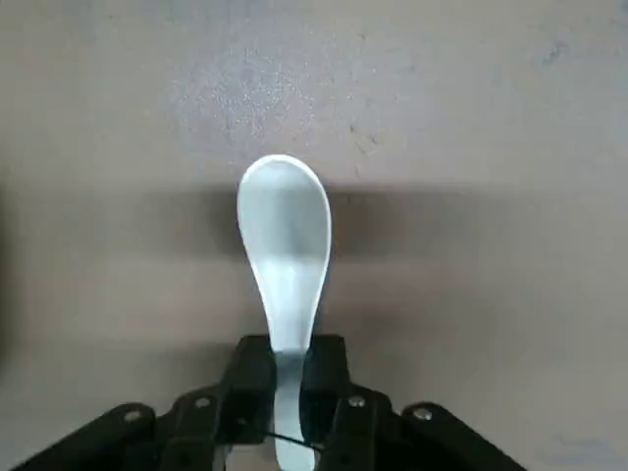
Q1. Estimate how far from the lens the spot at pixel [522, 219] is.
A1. About 15.7 centimetres from the camera.

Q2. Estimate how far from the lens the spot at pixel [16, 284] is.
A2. About 16.6 centimetres from the camera.

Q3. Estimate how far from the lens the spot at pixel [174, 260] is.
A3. About 16.3 centimetres from the camera.

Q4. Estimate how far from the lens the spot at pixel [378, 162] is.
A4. About 15.3 centimetres from the camera.

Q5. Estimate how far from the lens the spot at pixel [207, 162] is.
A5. About 15.4 centimetres from the camera.

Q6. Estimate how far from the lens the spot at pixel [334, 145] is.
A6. About 15.2 centimetres from the camera.

